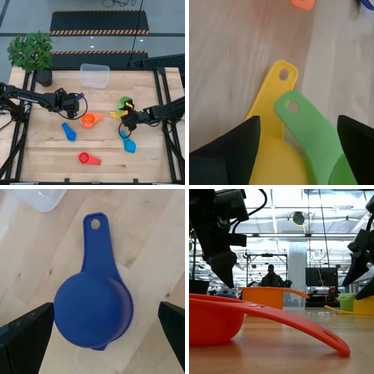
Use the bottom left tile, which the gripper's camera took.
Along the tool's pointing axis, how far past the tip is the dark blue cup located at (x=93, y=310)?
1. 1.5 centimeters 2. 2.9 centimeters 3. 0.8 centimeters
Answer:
2
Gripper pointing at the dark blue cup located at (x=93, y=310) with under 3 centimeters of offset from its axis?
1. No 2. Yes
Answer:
2
